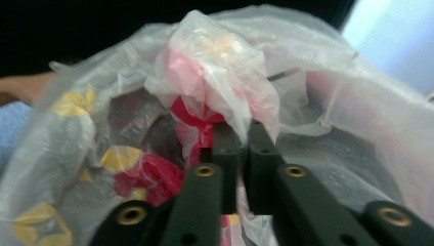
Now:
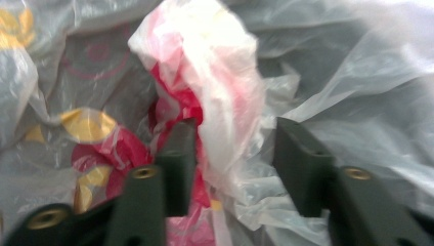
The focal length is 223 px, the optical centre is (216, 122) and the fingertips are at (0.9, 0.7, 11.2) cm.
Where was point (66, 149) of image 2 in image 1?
[108, 182]
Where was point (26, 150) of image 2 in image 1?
[81, 187]
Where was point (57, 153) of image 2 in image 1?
[102, 187]
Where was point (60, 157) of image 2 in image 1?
[105, 189]
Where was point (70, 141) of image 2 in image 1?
[109, 175]
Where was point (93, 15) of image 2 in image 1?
[130, 83]
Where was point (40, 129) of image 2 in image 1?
[87, 172]
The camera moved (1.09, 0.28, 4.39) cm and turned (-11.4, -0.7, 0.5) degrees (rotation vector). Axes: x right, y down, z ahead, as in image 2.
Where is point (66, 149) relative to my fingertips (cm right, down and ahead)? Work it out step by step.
In image 1: (108, 182)
Lens distortion: small
With the camera's turn undone = (108, 182) rotated by (11.4, 0.7, -0.5) degrees = (115, 137)
Shift in x = 115 - 66 = 49 px
Pixels from centre = 115 - 216 = -101 px
Depth = (focal length * move right - pixels from centre * move ahead) / shift = (223 * 1.09 - (-101) * 4.39) / 49 = (243.07 - (-443.39)) / 49 = 686.46 / 49 = 14.0 cm
Right of the camera = (x - centre x) * depth / focal length = (66 - 216) * 14.0 / 223 = -9.4 cm
Down from the camera = (y - centre y) * depth / focal length = (149 - 122) * 14.0 / 223 = 1.7 cm
From the fingertips = (right, down, depth) - fingertips = (-9.4, 1.7, 14.0) - (0.9, 0.7, 11.2) = (-10.3, 1.0, 2.8) cm
Is that point where the fingertips would close? no
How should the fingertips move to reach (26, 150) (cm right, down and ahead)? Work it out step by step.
In image 1: (81, 187)
Lens distortion: small
With the camera's turn undone = (81, 187) rotated by (11.4, 0.7, -0.5) degrees = (90, 142)
Shift in x = 90 - 26 = 64 px
Pixels from centre = 90 - 216 = -126 px
Depth = (focal length * move right - pixels from centre * move ahead) / shift = (223 * 1.09 - (-126) * 4.39) / 64 = (243.07 - (-553.14)) / 64 = 796.21 / 64 = 12.4 cm
Right of the camera = (x - centre x) * depth / focal length = (26 - 216) * 12.4 / 223 = -10.6 cm
Down from the camera = (y - centre y) * depth / focal length = (150 - 122) * 12.4 / 223 = 1.6 cm
From the fingertips = (right, down, depth) - fingertips = (-10.6, 1.6, 12.4) - (0.9, 0.7, 11.2) = (-11.5, 0.9, 1.2) cm
Is that point where the fingertips would close? no
